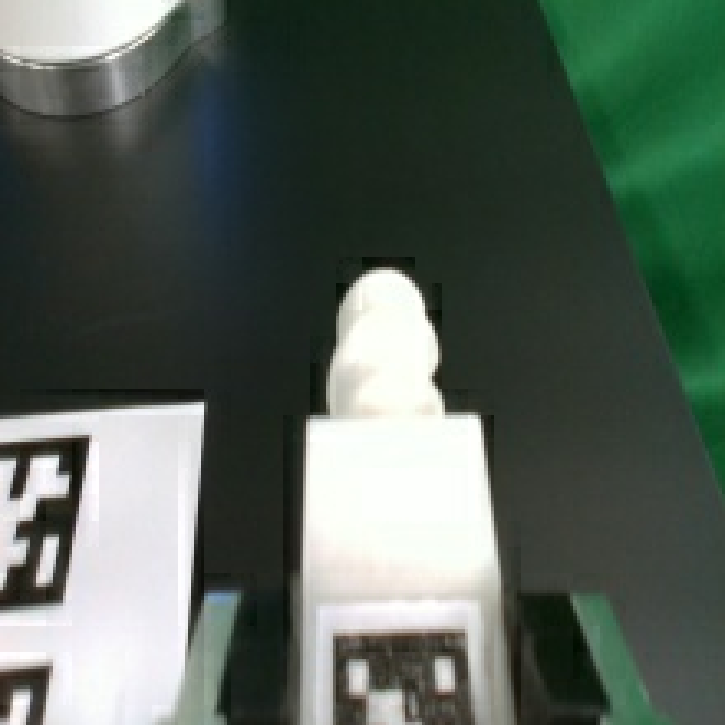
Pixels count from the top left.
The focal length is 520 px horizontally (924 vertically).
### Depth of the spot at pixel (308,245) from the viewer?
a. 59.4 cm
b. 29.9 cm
b

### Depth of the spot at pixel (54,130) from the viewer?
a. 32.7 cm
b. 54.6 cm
a

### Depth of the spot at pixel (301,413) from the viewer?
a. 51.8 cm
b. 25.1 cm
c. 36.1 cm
b

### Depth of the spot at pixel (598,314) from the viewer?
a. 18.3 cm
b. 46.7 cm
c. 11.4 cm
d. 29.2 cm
d

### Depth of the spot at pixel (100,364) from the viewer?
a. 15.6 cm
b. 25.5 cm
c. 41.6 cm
b

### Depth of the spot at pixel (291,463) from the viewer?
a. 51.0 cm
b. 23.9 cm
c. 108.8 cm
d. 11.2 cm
b

